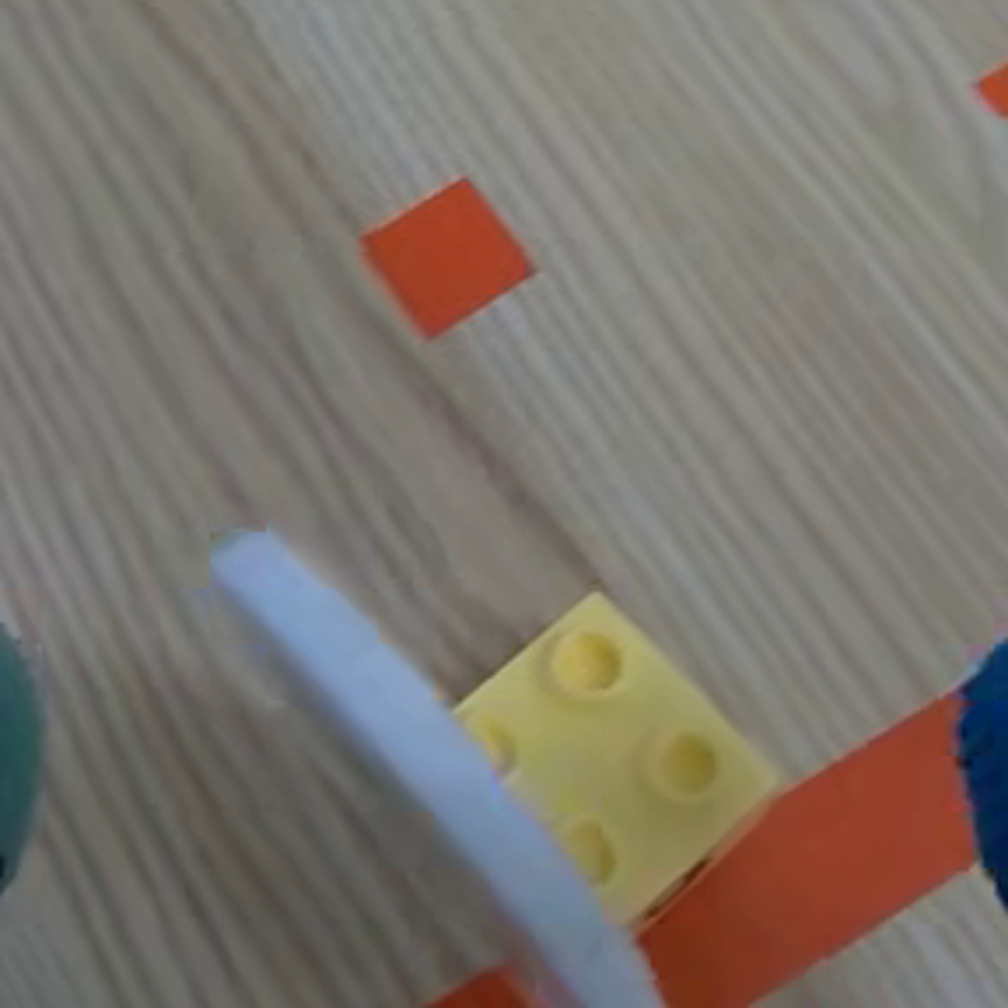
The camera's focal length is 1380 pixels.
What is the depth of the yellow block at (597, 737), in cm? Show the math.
Real span ≈ 3.1 cm
Edge pixels: (523, 656), (705, 855)
Span in the image = sqrt((705 - 523)^2 + (855 - 656)^2) = 270 px
Depth = focal length * real span / span in the image = 1380 * 3.1 / 270 = 15.8 cm
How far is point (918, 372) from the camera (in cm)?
19.5
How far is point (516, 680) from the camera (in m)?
0.160
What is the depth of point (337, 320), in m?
0.197
